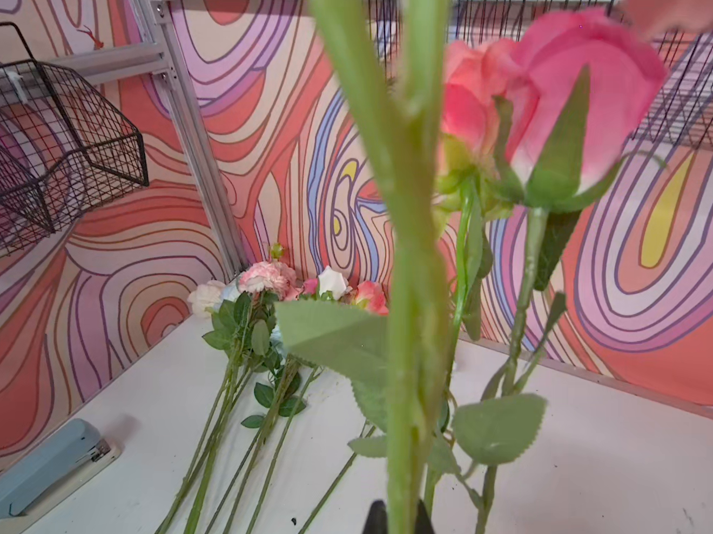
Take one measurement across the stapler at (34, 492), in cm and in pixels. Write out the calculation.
Real size ≈ 6.5 cm
Opposite edges: (13, 465), (49, 510)
Apparent size = sqrt((49 - 13)^2 + (510 - 465)^2) = 58 px
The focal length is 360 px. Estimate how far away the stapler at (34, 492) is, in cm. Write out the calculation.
Distance = focal length * real size / apparent size = 360 * 6.5 / 58 = 40.3 cm
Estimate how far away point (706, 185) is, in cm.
41.9
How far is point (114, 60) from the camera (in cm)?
50.3
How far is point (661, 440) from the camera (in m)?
0.50
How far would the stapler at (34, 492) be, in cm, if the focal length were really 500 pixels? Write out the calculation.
Distance = focal length * real size / apparent size = 500 * 6.5 / 58 = 56.0 cm
